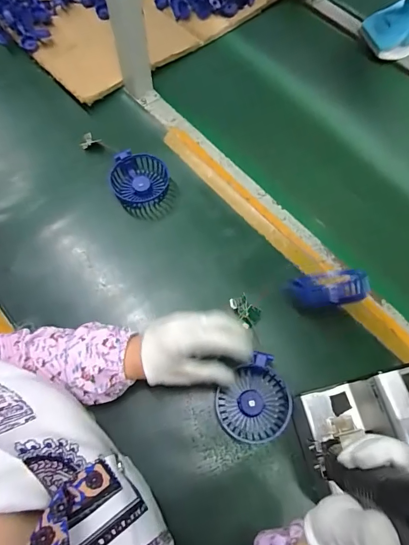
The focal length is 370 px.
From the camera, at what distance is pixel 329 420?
377 mm

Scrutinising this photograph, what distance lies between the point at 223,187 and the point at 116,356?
316 mm

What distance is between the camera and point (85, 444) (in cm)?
30.4

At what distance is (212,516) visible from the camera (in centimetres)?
41.7

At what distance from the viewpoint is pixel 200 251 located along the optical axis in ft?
1.824

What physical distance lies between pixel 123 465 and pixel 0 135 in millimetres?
571

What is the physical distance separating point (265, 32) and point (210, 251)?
503 millimetres

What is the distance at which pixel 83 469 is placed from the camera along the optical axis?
0.286 metres

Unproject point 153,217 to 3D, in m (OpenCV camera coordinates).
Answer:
(-0.079, -0.085, 0.572)

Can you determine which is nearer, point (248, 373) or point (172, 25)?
point (248, 373)

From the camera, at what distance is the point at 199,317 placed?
0.395 meters

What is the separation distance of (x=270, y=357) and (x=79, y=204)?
0.371 meters

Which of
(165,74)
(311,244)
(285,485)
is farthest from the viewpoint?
(165,74)

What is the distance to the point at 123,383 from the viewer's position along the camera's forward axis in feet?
1.383

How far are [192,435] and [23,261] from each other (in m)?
0.354

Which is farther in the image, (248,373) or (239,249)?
(239,249)

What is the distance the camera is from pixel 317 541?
246 millimetres

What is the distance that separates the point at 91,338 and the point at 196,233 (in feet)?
0.754

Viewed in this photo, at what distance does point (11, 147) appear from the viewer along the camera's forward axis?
0.615 metres

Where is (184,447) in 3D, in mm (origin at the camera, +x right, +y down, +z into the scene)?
(-25, 212, 442)

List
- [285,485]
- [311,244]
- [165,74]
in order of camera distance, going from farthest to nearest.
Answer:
1. [165,74]
2. [311,244]
3. [285,485]

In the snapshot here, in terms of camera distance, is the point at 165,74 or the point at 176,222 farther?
the point at 165,74

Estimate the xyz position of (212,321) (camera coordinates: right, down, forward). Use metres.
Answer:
(0.009, 0.052, 0.392)
